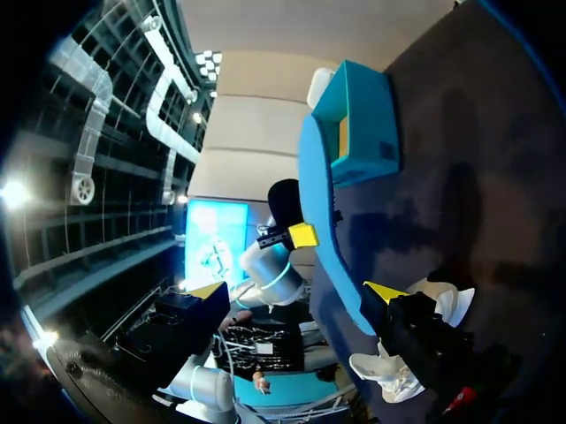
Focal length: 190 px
[request] Which is at less depth: the spot at (370, 339) or the spot at (328, 172)?
[reply] the spot at (328, 172)
[request] Report the depth value at the spot at (266, 63). A rough figure will do. Spell it out.
[reply] one thousand four hundred forty-seven millimetres
[request] Which of the spot at (433, 262) and the spot at (164, 328) is at the front, depth-wise?
[reply] the spot at (164, 328)
[request] Checking: how far is the spot at (408, 149) from my camera right now? A rough figure will do. Spell it out.
[reply] three hundred forty-three millimetres
